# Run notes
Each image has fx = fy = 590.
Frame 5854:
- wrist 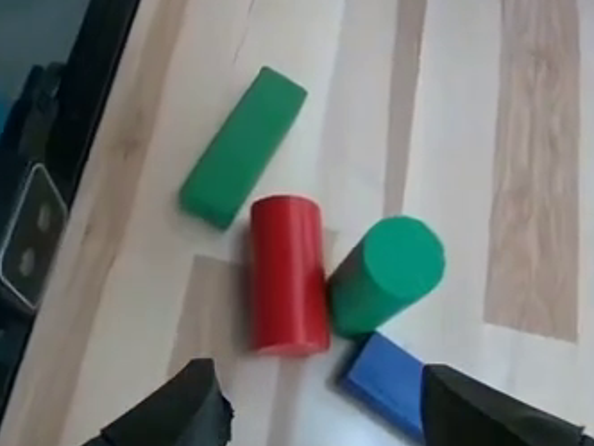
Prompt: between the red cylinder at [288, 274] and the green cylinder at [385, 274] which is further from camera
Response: The red cylinder

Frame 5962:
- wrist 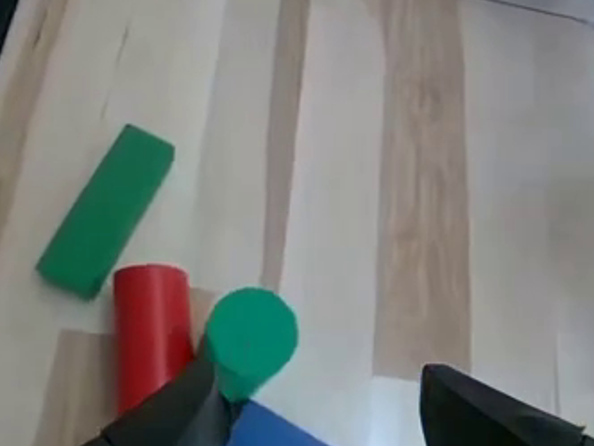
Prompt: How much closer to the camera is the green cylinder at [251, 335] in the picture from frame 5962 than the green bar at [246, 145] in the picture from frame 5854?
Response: 65 millimeters

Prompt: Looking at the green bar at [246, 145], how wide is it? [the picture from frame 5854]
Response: 26 millimeters

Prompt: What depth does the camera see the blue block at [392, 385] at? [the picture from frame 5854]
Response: 227 millimeters

